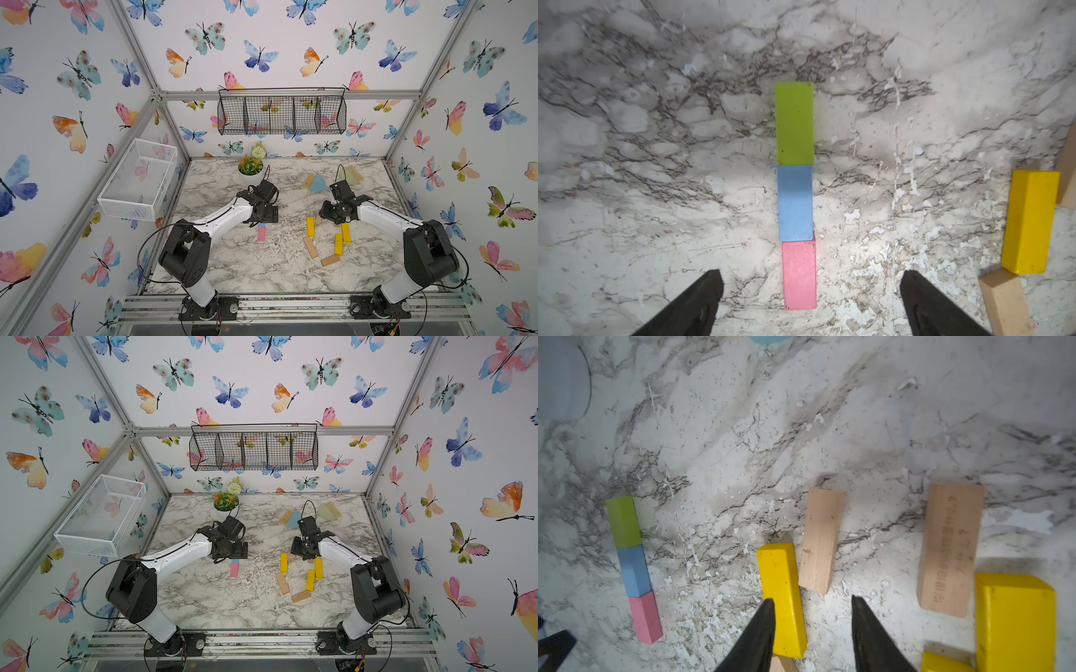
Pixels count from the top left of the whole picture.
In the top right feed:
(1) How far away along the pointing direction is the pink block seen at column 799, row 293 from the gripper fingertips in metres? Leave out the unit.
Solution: 0.036
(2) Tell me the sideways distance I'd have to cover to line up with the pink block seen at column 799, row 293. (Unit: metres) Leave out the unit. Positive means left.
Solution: +0.009
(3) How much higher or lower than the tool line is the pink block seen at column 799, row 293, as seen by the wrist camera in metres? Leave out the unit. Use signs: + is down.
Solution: +0.069
